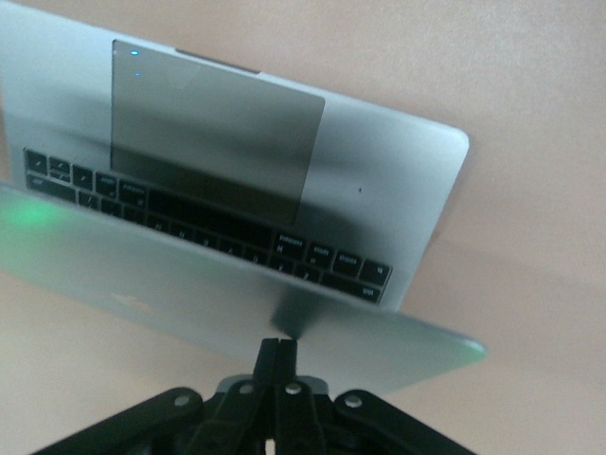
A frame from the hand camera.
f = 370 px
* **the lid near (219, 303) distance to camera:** 0.160 meters
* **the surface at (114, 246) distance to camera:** 0.144 meters
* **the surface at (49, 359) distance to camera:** 0.354 meters
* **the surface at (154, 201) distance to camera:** 0.253 meters
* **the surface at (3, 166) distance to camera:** 0.275 meters
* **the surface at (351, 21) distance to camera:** 0.198 meters
